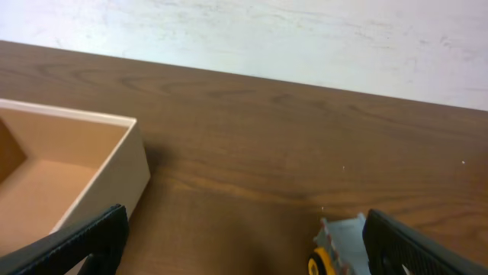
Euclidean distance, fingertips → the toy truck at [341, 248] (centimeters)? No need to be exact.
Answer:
17 centimeters
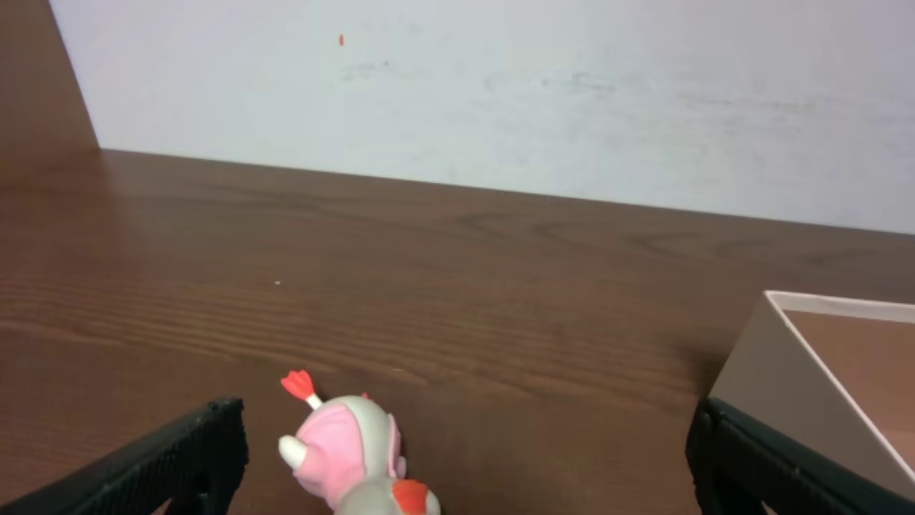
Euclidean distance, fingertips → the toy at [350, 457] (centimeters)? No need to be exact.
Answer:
15 centimeters
